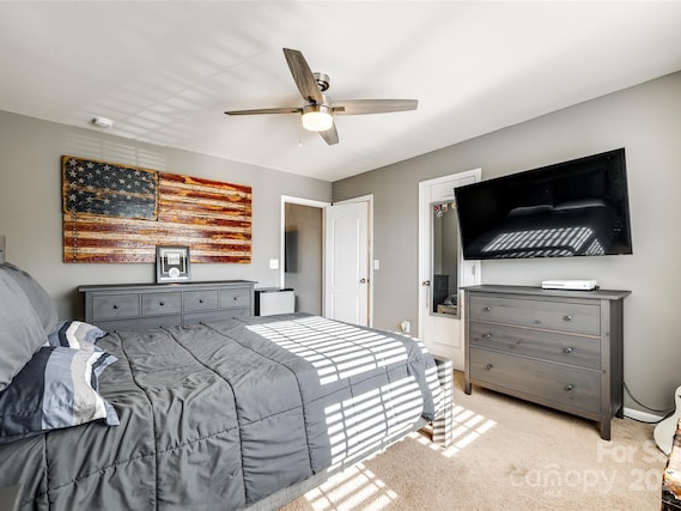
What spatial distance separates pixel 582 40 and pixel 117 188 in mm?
4026

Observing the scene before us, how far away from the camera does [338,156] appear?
393 cm

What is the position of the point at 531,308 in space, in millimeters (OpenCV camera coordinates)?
(1512, 416, 2529)

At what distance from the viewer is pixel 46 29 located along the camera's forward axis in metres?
1.80

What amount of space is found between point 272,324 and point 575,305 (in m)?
2.24

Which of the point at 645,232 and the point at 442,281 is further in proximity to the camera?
the point at 442,281

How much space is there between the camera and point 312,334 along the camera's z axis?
2.16m

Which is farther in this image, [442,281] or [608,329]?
[442,281]

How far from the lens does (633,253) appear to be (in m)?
2.43

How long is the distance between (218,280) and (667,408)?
4220 mm

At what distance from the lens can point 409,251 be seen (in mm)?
4040

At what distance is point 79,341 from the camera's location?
5.40 ft

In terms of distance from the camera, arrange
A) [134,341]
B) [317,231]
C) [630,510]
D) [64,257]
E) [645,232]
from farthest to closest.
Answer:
[317,231] → [64,257] → [645,232] → [134,341] → [630,510]

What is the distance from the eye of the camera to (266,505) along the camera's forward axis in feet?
4.30

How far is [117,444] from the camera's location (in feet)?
3.40

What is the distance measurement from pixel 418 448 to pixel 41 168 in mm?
3953

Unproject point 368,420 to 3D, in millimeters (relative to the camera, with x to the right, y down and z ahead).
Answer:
(140, 846, 1632)

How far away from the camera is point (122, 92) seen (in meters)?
2.49

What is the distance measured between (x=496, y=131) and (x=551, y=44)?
128 centimetres

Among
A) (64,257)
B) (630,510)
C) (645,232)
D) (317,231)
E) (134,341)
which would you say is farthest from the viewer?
(317,231)

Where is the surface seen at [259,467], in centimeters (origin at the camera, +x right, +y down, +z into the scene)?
(-33, 85, 128)

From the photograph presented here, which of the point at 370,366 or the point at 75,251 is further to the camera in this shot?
the point at 75,251

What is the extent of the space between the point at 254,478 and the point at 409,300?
3063 mm
